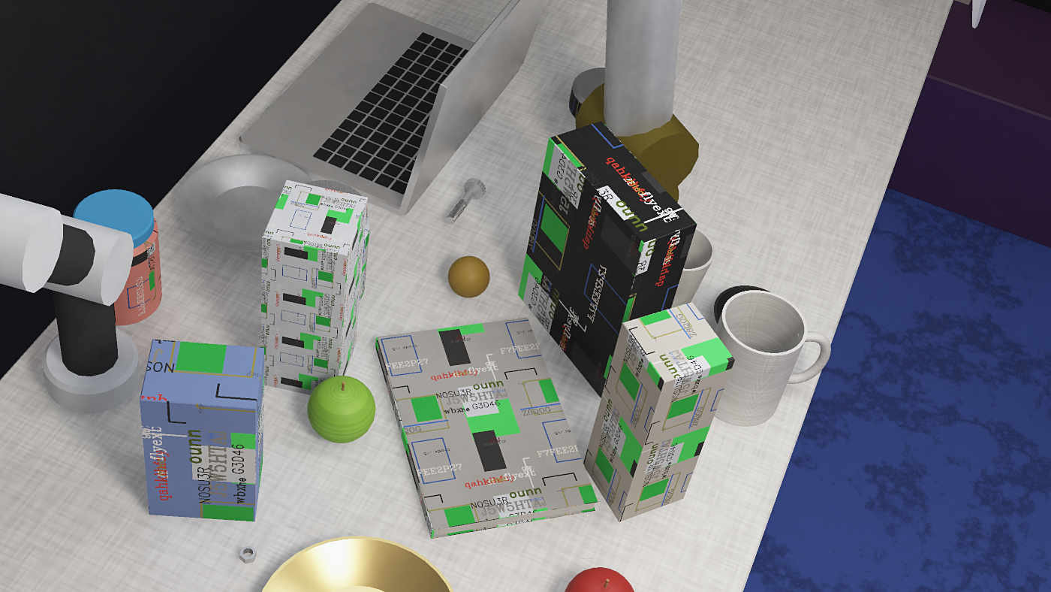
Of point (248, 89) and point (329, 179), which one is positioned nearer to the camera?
point (329, 179)

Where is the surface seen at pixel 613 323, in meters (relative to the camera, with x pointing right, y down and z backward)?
(0.082, 0.026, -1.380)

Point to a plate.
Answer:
(235, 198)

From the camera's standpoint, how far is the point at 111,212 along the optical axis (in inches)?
53.85

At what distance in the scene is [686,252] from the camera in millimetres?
1343

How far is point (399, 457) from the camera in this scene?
4.485 ft

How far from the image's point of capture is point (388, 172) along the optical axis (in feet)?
5.27

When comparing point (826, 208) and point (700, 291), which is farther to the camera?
point (826, 208)

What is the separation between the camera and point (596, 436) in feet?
4.42

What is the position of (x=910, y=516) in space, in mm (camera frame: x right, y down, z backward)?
(676, 386, -2591)

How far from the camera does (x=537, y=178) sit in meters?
1.65

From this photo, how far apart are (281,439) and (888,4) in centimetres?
107.8

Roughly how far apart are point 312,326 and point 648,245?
1.017 ft

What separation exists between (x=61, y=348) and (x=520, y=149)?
22.93 inches

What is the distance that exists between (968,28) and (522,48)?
169.0 centimetres

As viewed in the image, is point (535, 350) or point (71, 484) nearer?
point (71, 484)

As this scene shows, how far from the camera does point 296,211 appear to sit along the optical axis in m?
1.28

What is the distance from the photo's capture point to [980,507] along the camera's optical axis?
103.39 inches
